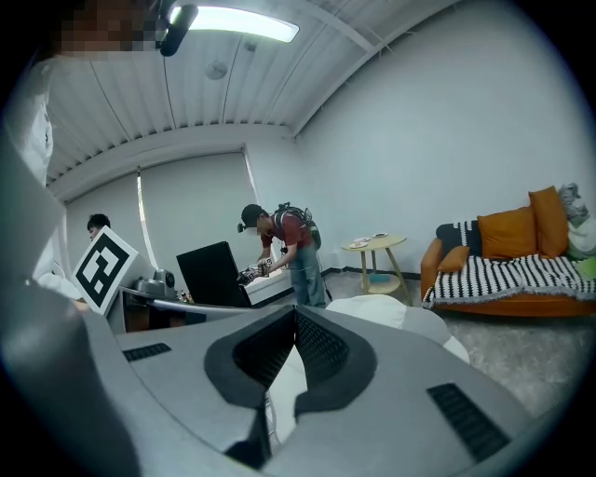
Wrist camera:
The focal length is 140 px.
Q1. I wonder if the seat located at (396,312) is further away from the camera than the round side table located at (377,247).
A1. No

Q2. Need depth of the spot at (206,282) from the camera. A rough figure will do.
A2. 88 centimetres

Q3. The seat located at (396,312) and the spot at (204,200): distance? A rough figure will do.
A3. 248 centimetres

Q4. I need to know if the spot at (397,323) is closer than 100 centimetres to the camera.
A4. Yes

